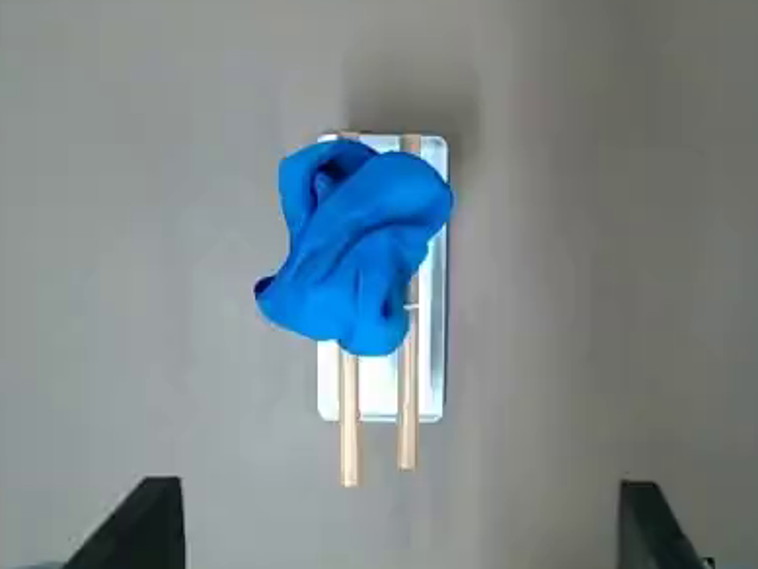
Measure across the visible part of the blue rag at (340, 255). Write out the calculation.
Physical span ≈ 12.3 cm
Edges: (311, 338), (378, 153)
Apparent span = sqrt((378 - 311)^2 + (338 - 153)^2) = 197 px
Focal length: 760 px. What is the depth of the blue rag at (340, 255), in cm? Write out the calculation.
Depth = focal length * physical span / apparent span = 760 * 12.3 / 197 = 47.5 cm
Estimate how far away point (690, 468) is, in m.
0.66
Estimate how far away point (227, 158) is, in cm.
62.3
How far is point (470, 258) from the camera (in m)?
0.64
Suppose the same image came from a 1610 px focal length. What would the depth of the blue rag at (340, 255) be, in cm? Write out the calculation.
Depth = focal length * physical span / apparent span = 1610 * 12.3 / 197 = 100.5 cm
